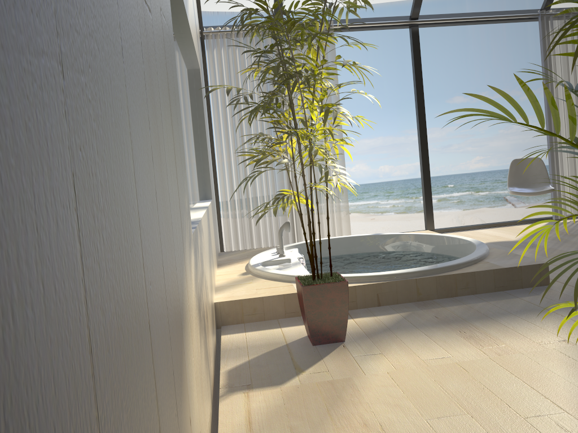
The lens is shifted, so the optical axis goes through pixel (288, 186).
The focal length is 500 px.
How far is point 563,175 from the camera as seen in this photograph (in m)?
4.96

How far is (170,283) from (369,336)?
4.85 ft

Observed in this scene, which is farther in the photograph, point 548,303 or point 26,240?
point 548,303

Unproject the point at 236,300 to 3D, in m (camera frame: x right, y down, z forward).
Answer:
(-0.26, 0.58, 2.53)

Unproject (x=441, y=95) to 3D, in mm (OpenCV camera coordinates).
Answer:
(4588, -2738, 15016)

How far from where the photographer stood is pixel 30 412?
0.27 m

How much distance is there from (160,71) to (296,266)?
2.33m

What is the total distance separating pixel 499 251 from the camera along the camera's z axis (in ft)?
10.4

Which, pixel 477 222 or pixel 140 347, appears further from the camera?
pixel 477 222

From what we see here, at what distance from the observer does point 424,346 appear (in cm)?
201

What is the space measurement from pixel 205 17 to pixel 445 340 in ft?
45.5

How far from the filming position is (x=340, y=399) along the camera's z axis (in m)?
1.62

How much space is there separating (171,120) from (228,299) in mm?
1548

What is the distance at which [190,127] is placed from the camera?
2.67 m

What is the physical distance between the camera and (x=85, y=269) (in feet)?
1.31

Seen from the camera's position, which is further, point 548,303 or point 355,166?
point 355,166

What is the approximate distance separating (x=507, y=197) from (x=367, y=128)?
461 centimetres

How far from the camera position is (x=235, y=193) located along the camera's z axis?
458cm

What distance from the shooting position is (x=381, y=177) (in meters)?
15.3

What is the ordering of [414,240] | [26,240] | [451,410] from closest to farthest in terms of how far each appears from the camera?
[26,240]
[451,410]
[414,240]

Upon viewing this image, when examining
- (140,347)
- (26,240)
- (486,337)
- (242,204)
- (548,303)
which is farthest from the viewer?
(242,204)

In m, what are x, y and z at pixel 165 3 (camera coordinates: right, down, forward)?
(-0.33, -0.49, 1.34)

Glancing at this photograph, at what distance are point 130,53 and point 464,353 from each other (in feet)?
5.61
